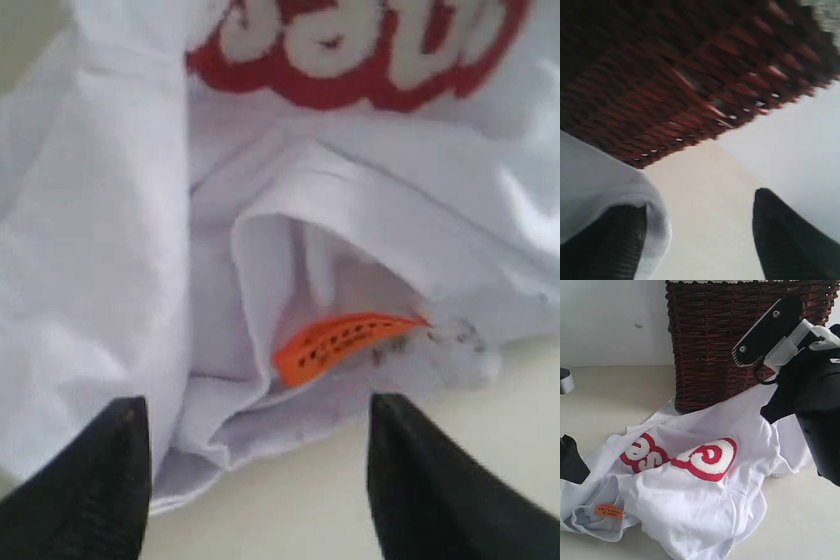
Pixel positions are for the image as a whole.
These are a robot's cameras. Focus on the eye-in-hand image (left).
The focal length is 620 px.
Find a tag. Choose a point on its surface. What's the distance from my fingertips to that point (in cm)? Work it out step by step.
Where the fingertips would meet: pixel (261, 440), depth ≈ 12.0 cm
Tag: pixel (344, 343), depth ≈ 22.3 cm
Forward = object depth − fingertip depth = 22.3 − 12.0 = 10.3 cm
Right of the fingertips ≈ 3.1 cm
Down from the fingertips ≈ -0.7 cm
Distance = √(forward² + right² + down²) = √(10.3² + 3.1² + (-0.7)²) = 10.8 cm
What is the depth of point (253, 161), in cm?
23.4
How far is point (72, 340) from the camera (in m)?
0.177
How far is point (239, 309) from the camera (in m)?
0.238
